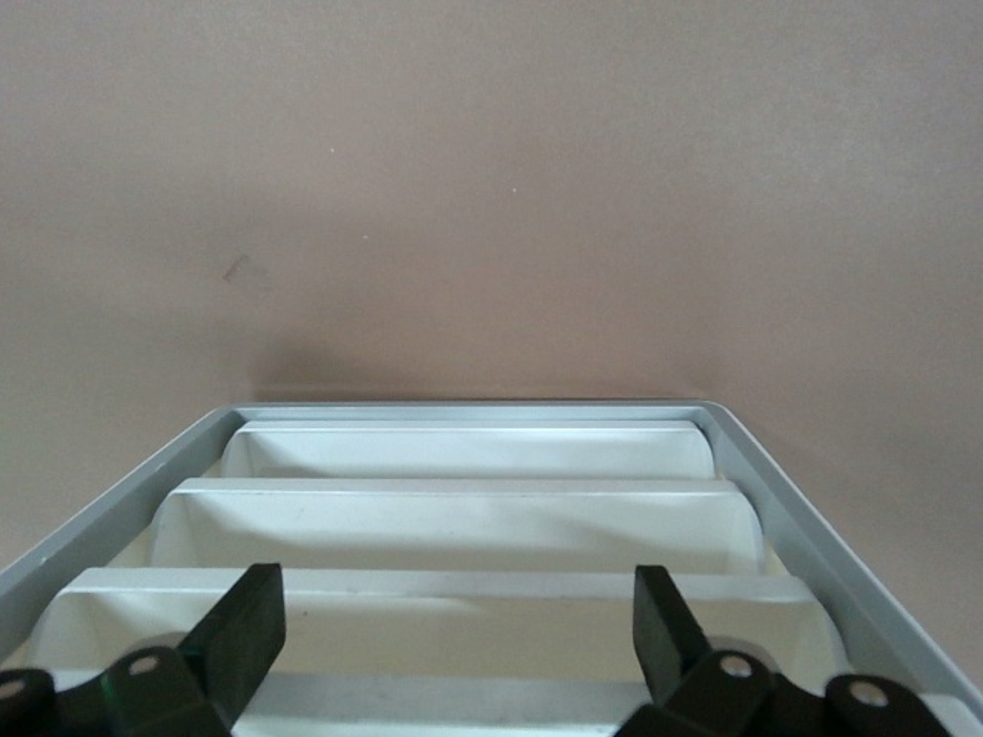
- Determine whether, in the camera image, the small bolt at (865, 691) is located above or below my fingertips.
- Below
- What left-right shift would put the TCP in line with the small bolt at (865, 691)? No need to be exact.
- Right by 3 inches
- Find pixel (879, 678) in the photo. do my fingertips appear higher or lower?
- Higher
